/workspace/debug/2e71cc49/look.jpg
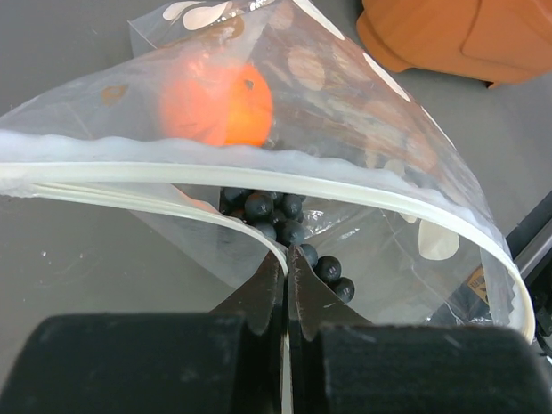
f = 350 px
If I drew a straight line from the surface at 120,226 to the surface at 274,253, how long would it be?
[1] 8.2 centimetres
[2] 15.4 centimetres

2

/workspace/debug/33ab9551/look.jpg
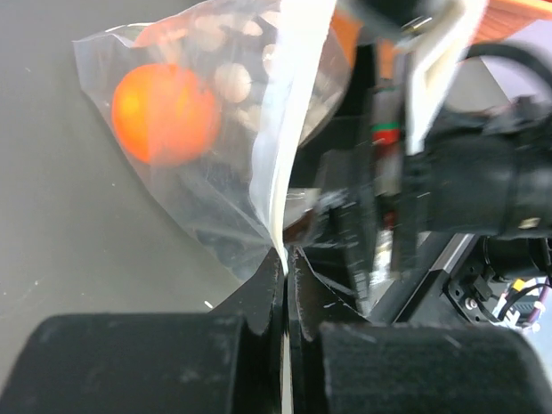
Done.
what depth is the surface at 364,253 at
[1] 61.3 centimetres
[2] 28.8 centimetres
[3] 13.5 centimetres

3

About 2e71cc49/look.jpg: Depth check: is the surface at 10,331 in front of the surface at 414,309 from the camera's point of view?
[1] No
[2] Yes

2

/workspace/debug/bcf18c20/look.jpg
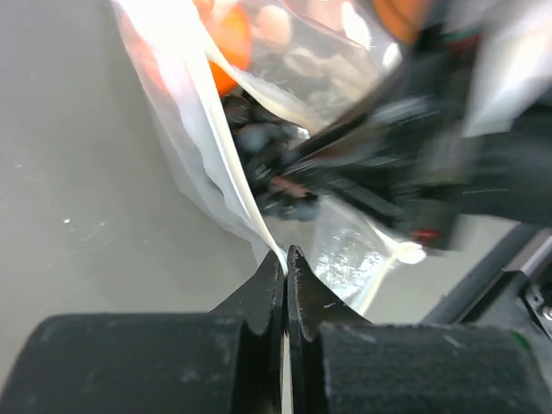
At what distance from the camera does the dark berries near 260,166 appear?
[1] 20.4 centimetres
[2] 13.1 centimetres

1

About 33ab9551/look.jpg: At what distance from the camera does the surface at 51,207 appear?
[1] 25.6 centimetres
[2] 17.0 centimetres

1

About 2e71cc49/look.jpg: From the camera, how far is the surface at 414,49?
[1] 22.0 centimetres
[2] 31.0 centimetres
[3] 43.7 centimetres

2

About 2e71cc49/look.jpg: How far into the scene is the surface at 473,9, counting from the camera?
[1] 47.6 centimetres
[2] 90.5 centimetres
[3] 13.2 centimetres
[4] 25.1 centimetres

4

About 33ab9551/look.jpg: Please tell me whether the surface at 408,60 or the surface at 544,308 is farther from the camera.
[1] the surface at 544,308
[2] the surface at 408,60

1

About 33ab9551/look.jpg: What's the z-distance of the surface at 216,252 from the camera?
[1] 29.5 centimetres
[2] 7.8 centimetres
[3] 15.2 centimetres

1

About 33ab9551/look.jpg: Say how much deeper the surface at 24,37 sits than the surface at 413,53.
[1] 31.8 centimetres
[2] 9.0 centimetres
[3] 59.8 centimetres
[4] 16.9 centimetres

4

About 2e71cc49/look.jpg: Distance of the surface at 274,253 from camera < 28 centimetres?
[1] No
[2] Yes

2

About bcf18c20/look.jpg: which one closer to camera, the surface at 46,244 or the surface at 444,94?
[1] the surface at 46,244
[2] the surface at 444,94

2

